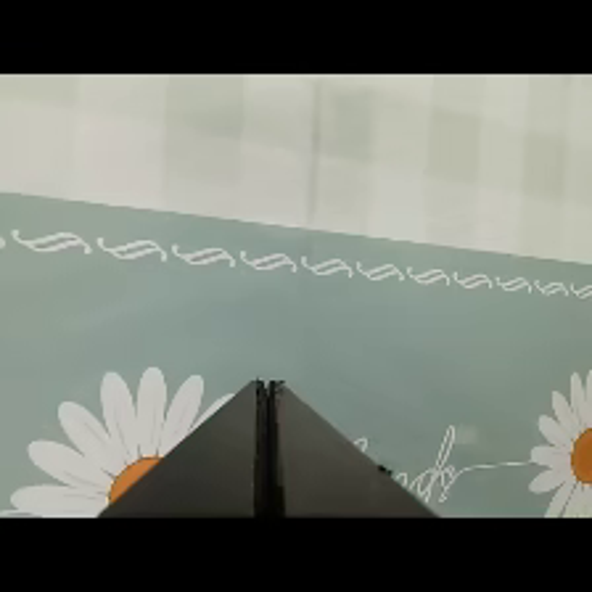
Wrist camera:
How far into the scene is the surface at (471, 384), counting from the camera?
Looks like 381 millimeters.
Estimate how far from the lens the surface at (88, 183) is.
Around 273 millimeters.
How far off is the surface at (447, 292) from the surface at (75, 447)?
It comes to 221 millimeters.
